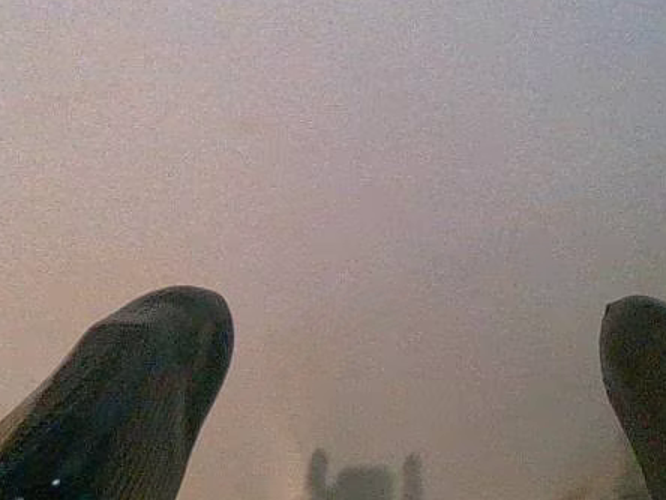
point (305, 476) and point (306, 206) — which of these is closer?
point (306, 206)

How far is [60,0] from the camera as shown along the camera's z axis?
0.782 ft

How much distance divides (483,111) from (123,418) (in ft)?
0.862

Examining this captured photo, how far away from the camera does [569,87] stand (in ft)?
0.956

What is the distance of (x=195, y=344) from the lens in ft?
0.289

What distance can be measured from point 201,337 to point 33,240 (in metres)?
0.274

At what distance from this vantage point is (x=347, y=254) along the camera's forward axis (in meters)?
0.362

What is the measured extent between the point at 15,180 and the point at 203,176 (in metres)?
0.088

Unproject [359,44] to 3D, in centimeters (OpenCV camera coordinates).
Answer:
(1.1, -8.9, 26.4)

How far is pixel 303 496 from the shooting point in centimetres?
66.7

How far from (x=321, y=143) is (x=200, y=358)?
222mm

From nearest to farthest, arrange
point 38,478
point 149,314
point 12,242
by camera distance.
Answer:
point 38,478 → point 149,314 → point 12,242

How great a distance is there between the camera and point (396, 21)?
0.846ft

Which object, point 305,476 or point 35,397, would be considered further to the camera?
point 305,476

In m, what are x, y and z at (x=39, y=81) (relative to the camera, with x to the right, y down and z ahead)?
(-0.123, -0.070, 0.262)

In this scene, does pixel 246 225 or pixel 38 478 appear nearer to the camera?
pixel 38 478

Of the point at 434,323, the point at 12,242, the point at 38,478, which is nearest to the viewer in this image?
the point at 38,478

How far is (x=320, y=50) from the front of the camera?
264 millimetres

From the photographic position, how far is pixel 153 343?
0.079 metres

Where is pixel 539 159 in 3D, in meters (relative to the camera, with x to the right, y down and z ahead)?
(0.111, -0.049, 0.324)

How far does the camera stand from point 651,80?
0.293 metres

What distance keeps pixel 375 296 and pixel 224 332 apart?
0.298 metres

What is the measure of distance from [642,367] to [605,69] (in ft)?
0.783
